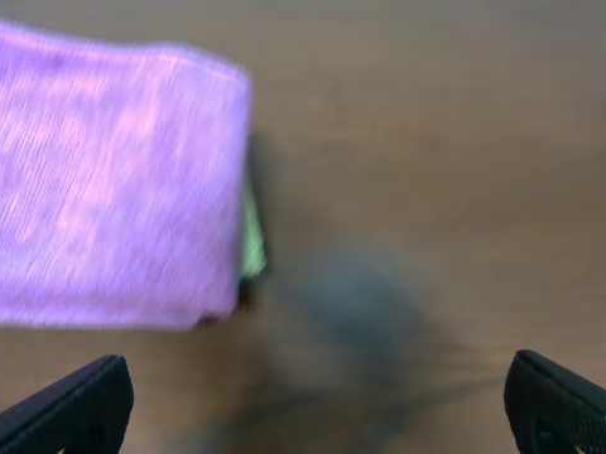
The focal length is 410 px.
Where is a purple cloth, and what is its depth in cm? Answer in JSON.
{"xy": [76, 134], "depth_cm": 19.8}
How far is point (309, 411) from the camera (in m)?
0.209
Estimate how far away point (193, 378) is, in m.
0.216
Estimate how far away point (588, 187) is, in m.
0.309
